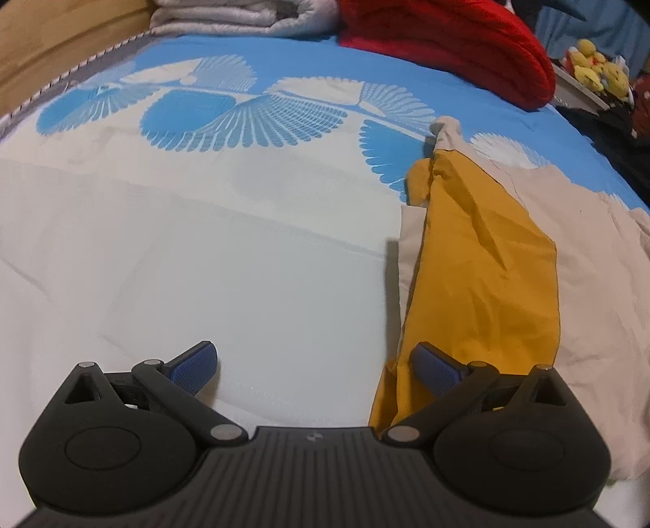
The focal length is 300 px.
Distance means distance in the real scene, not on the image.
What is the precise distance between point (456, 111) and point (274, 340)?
1.608 feet

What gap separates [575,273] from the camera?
0.763 ft

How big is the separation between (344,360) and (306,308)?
0.137ft

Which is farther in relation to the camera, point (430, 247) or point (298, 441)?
point (430, 247)

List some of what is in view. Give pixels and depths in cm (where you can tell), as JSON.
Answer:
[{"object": "cream fabric sheet", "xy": [588, 284]}, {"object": "grey-white quilt", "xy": [228, 16]}, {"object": "blue-and-white patterned bedspread", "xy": [243, 106], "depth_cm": 34.1}, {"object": "mustard-yellow cloth garment", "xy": [483, 260]}, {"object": "folded red knitted blanket", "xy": [447, 44], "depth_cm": 50.6}]

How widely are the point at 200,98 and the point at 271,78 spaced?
0.402 ft

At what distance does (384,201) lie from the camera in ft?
0.864

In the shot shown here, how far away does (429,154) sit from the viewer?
1.062 ft

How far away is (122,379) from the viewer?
8.2 centimetres

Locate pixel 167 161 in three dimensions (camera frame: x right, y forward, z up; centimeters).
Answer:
(-15.6, 26.6, 11.4)

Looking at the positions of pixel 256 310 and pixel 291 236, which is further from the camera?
pixel 291 236

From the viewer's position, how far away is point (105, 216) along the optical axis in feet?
0.715

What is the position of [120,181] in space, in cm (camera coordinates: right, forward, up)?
(-19.9, 24.3, 9.1)

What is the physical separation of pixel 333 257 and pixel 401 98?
35.2cm

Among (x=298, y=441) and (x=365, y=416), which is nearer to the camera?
(x=298, y=441)

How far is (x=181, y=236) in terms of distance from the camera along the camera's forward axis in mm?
216

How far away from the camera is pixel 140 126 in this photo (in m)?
0.302

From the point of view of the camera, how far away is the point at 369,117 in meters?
0.358
